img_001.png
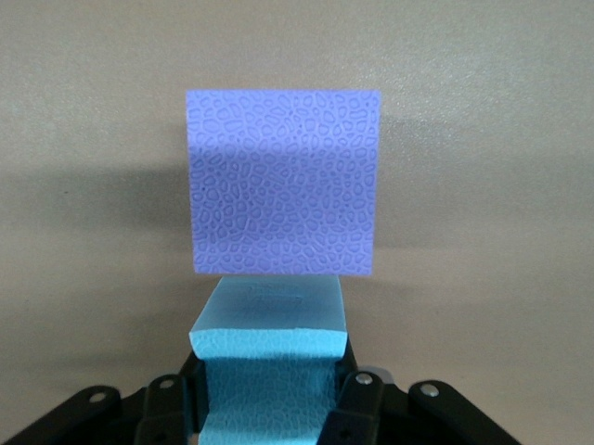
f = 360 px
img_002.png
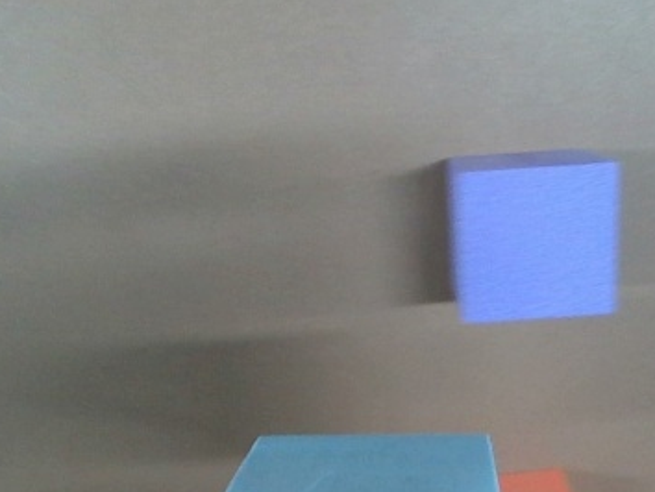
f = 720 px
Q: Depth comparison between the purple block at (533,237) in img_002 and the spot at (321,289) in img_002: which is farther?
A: the spot at (321,289) in img_002
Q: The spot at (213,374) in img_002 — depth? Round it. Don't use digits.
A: thirty-six centimetres
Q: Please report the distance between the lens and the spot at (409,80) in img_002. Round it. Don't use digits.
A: thirty-two centimetres
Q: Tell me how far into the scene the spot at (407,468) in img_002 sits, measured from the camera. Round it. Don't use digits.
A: fifteen centimetres
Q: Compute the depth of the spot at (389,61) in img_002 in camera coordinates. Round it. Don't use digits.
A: thirty-two centimetres
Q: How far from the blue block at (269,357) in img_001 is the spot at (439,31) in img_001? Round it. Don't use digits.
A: sixteen centimetres
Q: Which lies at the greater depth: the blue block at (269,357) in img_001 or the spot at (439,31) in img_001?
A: the spot at (439,31) in img_001
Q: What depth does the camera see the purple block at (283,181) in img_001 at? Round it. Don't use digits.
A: eleven centimetres
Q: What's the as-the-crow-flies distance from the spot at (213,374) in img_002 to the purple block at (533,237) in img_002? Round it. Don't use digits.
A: eighteen centimetres
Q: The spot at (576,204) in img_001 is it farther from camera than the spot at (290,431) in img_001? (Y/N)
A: Y
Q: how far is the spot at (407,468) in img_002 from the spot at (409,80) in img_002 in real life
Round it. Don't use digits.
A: twenty centimetres
